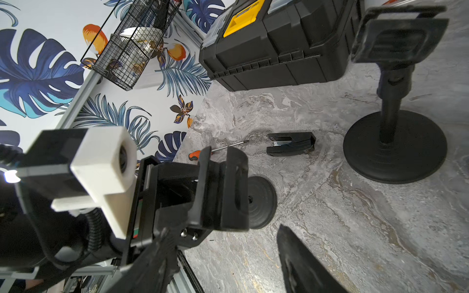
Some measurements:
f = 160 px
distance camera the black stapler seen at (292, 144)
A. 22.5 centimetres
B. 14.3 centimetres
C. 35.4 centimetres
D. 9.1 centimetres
C

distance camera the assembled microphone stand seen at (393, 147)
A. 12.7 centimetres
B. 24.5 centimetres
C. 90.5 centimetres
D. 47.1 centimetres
B

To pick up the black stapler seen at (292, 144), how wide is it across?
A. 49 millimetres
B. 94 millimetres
A

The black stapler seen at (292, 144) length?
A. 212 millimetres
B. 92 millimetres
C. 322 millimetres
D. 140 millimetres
B

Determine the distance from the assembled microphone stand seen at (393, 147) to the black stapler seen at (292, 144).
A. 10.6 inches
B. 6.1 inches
B

